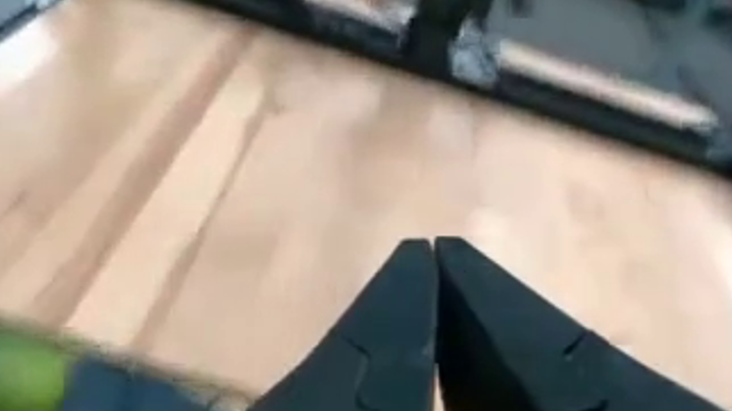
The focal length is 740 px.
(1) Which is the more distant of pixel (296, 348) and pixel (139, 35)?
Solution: Pixel (139, 35).
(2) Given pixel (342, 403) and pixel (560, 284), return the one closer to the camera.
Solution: Pixel (342, 403).
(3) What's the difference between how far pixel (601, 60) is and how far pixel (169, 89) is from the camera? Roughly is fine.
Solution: Approx. 271cm.
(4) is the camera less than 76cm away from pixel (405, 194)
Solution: Yes.
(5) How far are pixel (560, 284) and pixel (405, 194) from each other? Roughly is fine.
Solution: Approx. 14cm.
